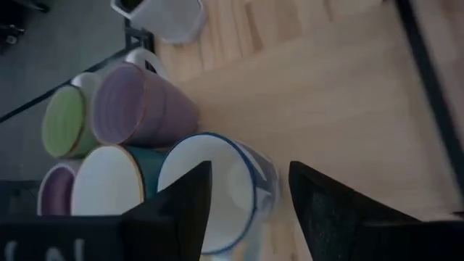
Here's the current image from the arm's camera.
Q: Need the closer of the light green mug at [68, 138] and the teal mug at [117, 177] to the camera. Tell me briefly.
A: Looks like the teal mug.
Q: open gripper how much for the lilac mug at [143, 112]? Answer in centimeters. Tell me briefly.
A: 9.3 cm
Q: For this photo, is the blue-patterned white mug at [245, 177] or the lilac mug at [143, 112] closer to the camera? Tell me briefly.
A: The blue-patterned white mug, by the look of it.
